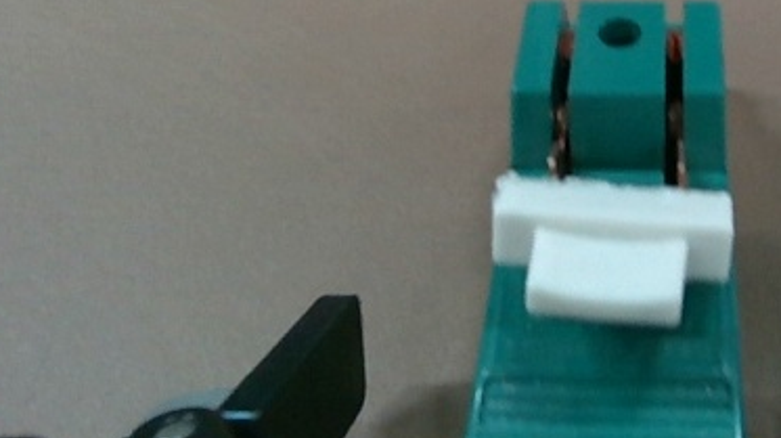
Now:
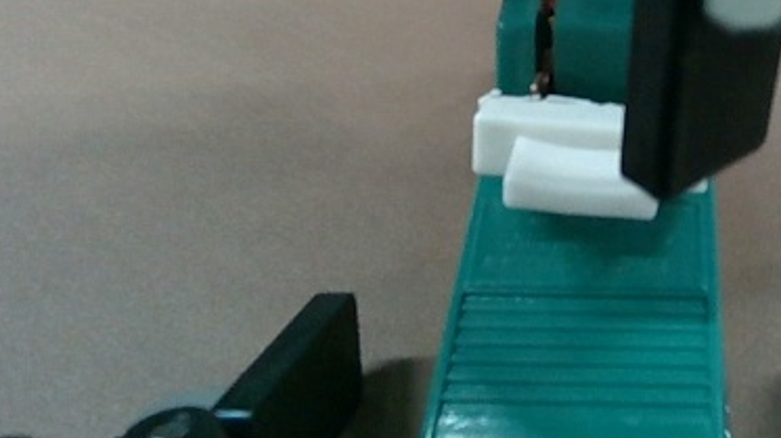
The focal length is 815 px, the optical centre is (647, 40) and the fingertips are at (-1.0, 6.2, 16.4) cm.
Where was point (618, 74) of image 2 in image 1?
[635, 138]
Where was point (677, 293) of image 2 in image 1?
[699, 379]
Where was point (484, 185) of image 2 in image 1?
[504, 274]
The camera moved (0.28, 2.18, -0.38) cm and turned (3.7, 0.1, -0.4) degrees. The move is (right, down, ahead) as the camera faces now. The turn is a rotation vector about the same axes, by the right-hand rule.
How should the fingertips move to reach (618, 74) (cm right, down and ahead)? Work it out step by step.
Same point in image 1: (635, 138)
Lens distortion: small
With the camera's turn undone = (635, 138) rotated by (-3.7, -0.1, 0.4) degrees = (633, 192)
Shift in y = 192 − 74 = 118 px
Pixels from centre = 192 − 40 = 152 px
Depth = (focal length × move down − pixels from centre × move ahead) ÷ shift = (815 × 2.18 − 152 × (-0.38)) ÷ 118 = (1776.7 − (-57.76)) ÷ 118 = 1834.46 ÷ 118 = 15.5 cm
Right of the camera = (x − centre x) × depth ÷ focal length = (618 − 647) × 15.5 ÷ 815 = -0.6 cm
Down from the camera = (y − centre y) × depth ÷ focal length = (74 − 40) × 15.5 ÷ 815 = 0.6 cm
From the fingertips = (right, down, depth) − fingertips = (-0.6, 0.6, 15.5) − (-1.0, 6.2, 16.4) = (0.4, -5.6, -0.9) cm
If I closed now, would that point be between the fingertips? no
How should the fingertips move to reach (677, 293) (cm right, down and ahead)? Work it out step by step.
Same point in image 1: (699, 379)
Lens distortion: small
With the camera's turn undone = (699, 379) rotated by (-3.7, -0.1, 0.4) degrees = (696, 443)
Shift in y = 443 − 293 = 150 px
Pixels from centre = 443 − 40 = 403 px
Depth = (focal length × move down − pixels from centre × move ahead) ÷ shift = (815 × 2.18 − 403 × (-0.38)) ÷ 150 = (1776.7 − (-153.14)) ÷ 150 = 1929.84 ÷ 150 = 12.9 cm
Right of the camera = (x − centre x) × depth ÷ focal length = (677 − 647) × 12.9 ÷ 815 = 0.5 cm
Down from the camera = (y − centre y) × depth ÷ focal length = (293 − 40) × 12.9 ÷ 815 = 4.0 cm
From the fingertips = (right, down, depth) − fingertips = (0.5, 4.0, 12.9) − (-1.0, 6.2, 16.4) = (1.5, -2.2, -3.5) cm
If I closed now, would that point be between the fingertips? no
